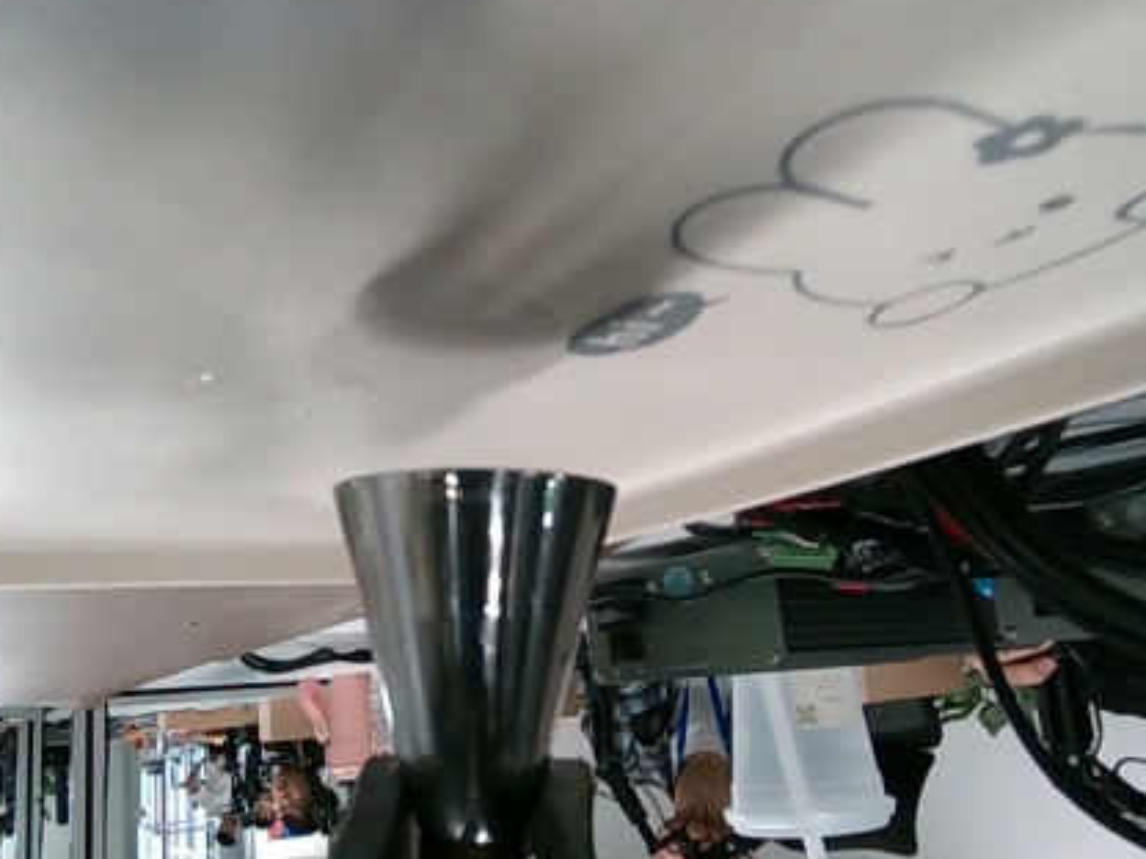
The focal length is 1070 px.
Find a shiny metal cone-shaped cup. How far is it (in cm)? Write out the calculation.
Location: (472, 557)
Edges: (475, 472), (475, 843)
Apparent size = 843 - 472 = 371 px
Actual size ≈ 5.0 cm
Depth = focal length × actual size / apparent size = 1070 × 5.0 / 371 = 14.4 cm
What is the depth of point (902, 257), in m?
0.15
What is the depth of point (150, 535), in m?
0.30
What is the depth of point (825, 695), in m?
0.76
